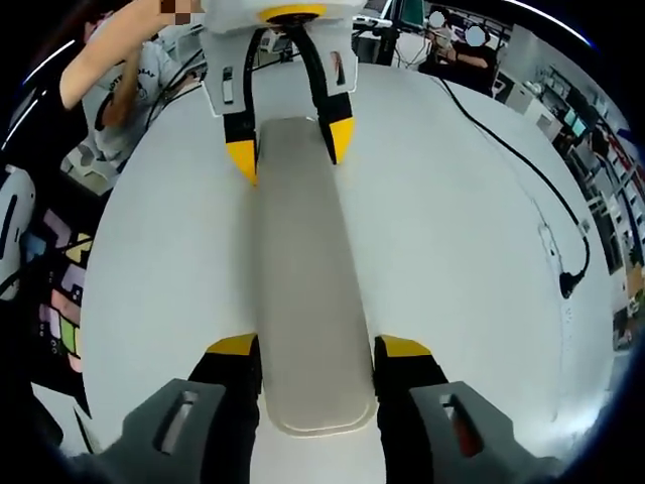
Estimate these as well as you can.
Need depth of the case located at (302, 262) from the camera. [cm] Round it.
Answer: It's roughly 11 centimetres from the lens.
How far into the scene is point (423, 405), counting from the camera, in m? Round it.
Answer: Its depth is about 0.05 metres.
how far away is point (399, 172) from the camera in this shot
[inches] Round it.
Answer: The camera is 7 inches from point (399, 172).
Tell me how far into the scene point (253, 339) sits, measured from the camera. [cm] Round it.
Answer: Somewhere near 9 centimetres.
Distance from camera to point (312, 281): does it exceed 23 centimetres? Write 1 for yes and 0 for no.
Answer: 0
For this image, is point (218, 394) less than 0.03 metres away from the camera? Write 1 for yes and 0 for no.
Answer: 0
